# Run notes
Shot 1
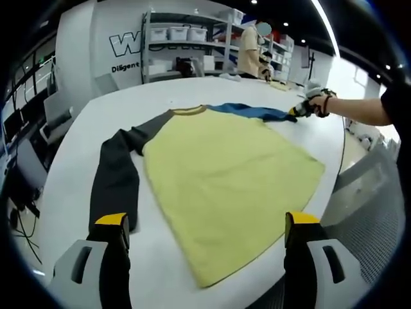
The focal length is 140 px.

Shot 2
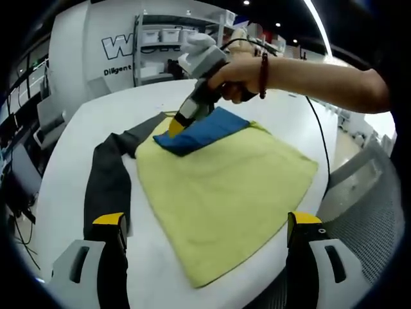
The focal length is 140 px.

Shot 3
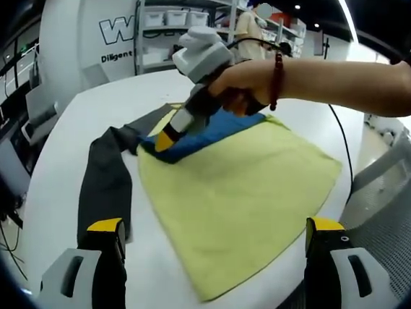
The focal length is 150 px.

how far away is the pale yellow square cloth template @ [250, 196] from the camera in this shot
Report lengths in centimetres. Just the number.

20.2

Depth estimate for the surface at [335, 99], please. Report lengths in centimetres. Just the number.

12.6

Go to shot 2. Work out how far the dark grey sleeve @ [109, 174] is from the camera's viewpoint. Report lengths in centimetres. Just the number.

20.3

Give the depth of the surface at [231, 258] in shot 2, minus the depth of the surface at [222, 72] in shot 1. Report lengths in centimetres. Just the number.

-218.5

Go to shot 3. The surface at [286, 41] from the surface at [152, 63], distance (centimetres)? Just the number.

344.3

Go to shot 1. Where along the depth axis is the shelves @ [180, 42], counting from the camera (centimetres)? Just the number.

157.0

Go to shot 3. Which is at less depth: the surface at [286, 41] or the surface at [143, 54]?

surface at [143, 54]

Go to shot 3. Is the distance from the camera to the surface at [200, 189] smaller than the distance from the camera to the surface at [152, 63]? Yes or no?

yes

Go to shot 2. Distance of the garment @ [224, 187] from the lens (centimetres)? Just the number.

21.5

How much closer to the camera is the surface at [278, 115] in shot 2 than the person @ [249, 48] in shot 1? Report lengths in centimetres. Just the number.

67.6

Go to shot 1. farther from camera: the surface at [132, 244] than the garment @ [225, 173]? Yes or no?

no

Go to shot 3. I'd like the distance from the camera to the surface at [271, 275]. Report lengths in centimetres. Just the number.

11.7

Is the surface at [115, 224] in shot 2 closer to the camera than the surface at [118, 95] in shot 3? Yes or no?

yes

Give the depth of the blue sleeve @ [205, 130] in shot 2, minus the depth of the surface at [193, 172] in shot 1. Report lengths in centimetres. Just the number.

11.4

